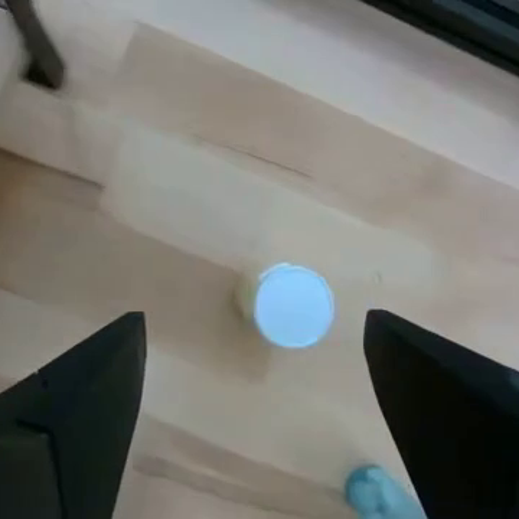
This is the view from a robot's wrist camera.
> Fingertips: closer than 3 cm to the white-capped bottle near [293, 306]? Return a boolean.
false
